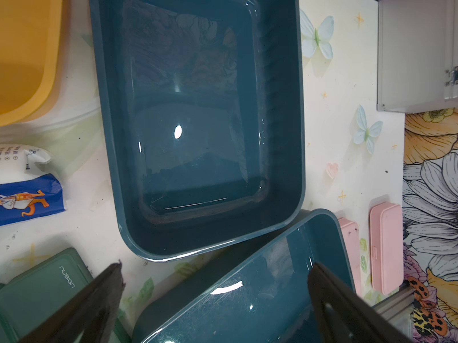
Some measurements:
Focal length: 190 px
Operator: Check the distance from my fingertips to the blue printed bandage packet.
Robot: Approx. 223 mm.
